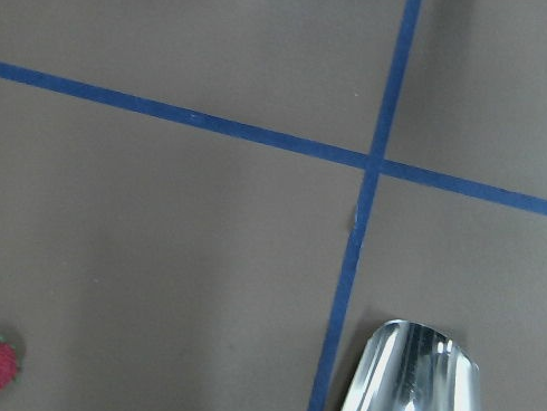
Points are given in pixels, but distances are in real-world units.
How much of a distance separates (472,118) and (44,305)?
0.998 ft

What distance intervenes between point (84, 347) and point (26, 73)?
181 millimetres

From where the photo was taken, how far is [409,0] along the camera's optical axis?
13.32 inches

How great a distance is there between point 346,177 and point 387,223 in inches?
1.61

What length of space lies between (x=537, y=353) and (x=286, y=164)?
206mm

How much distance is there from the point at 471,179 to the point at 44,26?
297 millimetres

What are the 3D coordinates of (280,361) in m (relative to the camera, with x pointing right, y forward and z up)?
(0.005, 0.337, -0.101)

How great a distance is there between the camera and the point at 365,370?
1.080 feet

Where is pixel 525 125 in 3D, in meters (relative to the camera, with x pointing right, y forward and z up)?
(0.166, 0.342, 0.053)

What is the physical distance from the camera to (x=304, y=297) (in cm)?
33.7

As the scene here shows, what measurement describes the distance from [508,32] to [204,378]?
0.302 meters

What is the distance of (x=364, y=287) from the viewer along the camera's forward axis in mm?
338

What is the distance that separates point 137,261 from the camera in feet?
1.094

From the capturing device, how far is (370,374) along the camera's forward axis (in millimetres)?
328

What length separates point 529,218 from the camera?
343 mm

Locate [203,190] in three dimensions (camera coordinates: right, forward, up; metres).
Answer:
(-0.045, 0.334, 0.010)

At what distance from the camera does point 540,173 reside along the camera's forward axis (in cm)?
34.3

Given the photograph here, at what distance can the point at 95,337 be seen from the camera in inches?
13.10
